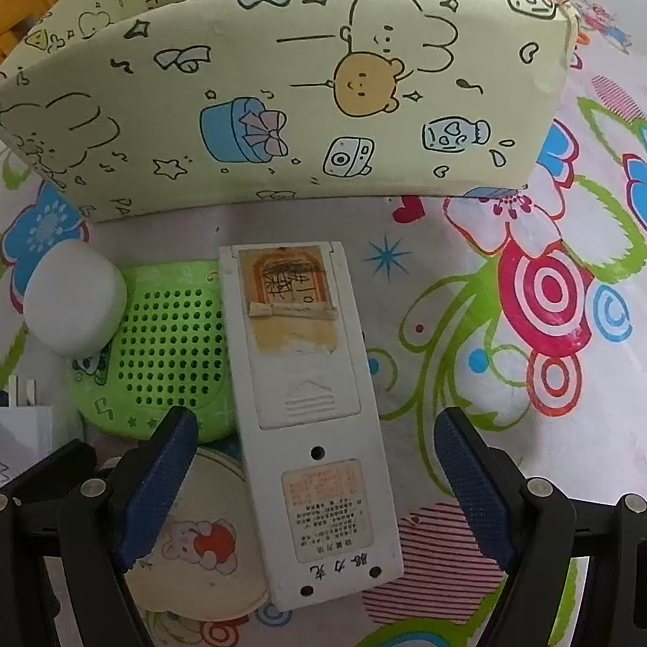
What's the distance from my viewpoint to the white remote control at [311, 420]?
10.6 centimeters.

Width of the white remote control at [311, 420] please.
4.2 centimeters.

